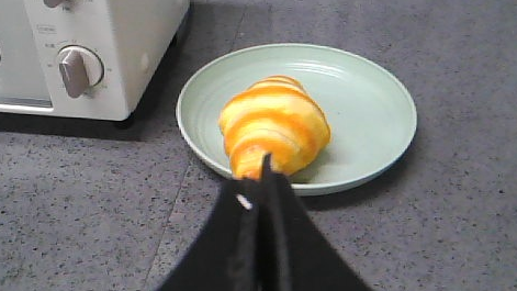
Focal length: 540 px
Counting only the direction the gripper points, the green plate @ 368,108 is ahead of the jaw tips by 33.5 centimeters.
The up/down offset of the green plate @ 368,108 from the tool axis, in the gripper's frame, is 12.6 centimeters down.
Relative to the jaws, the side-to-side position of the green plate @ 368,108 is 10.1 centimeters to the right.
